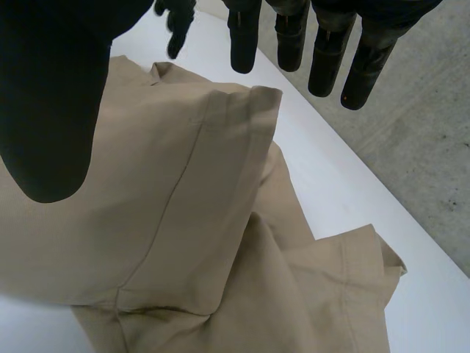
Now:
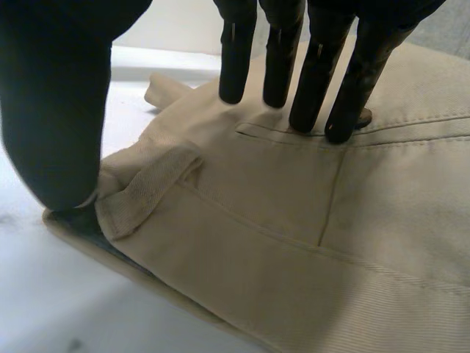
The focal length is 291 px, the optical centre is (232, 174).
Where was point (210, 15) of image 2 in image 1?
out of view
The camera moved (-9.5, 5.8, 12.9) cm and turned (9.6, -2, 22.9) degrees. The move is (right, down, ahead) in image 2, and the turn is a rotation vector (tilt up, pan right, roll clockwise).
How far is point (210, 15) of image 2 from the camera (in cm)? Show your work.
Match in image 1: out of view, so can't triangulate
Depth by eye ≈ 77.0 cm
